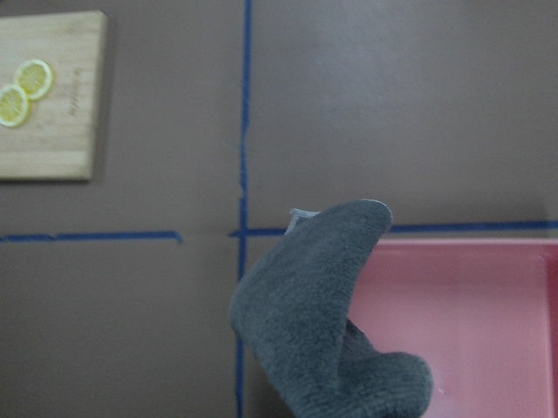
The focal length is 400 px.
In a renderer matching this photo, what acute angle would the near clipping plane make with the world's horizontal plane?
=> 11 degrees
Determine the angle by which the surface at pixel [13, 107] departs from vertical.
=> 87 degrees
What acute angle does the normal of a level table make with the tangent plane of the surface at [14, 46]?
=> 90 degrees
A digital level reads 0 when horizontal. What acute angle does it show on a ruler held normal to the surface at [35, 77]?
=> 88 degrees
